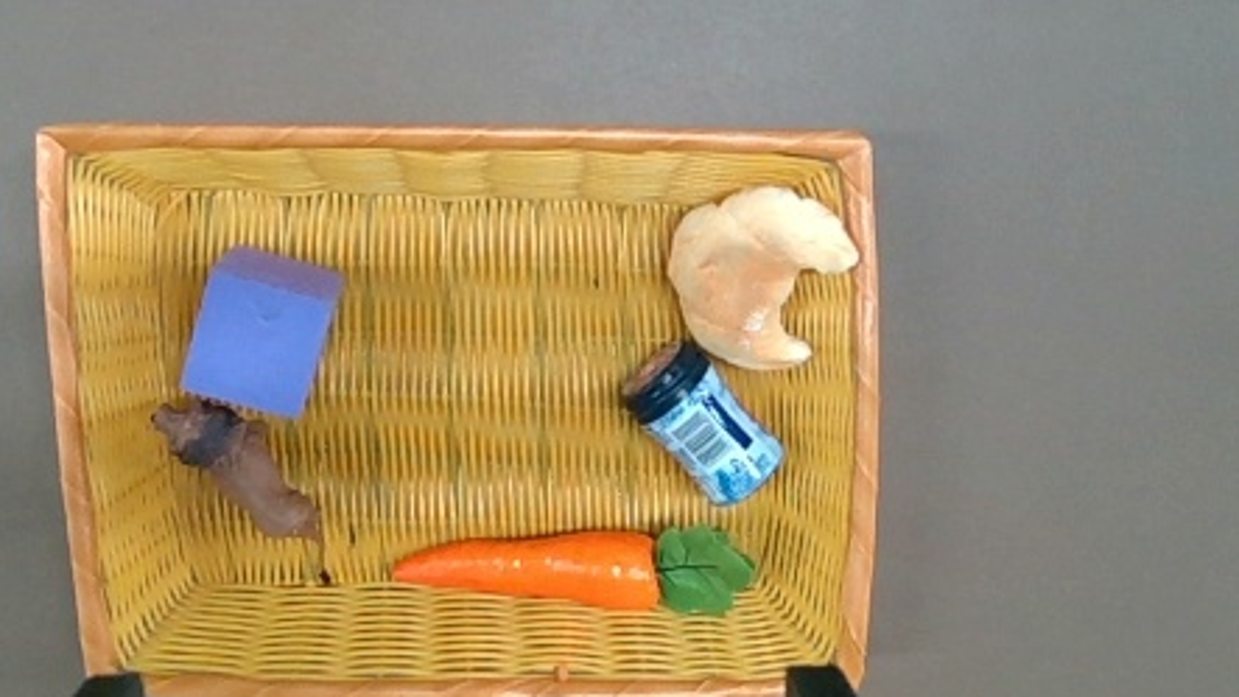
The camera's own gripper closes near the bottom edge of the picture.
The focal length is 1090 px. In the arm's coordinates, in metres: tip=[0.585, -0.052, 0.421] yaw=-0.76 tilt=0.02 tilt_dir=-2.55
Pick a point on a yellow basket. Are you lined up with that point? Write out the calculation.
Yellow basket: pixel (502, 256)
Spot straight below the gripper: (518, 299)
Gap right in the picture ≈ -0.008 m
Gap up in the picture ≈ 0.023 m
Picture right, in the arm's axes = (cos(yaw), sin(yaw)) = (cos(-0.76), sin(-0.76)) = (0.725, -0.689)
Picture up, in the arm's axes = (-sin(yaw), cos(yaw)) = (0.689, 0.725)
Move = gap right × picture right + gap up × picture up = -0.008 × (0.725, -0.689) + 0.023 × (0.689, 0.725) = (0.010, 0.022) m
Goal = tip + move = (0.585, -0.052) + (0.010, 0.022) = (0.595, -0.030) m
Distance to move = √(0.010² + 0.022²) = 0.024 m
Lined up (within 0.02 m)? 0.024 ≥ 0.02, so no
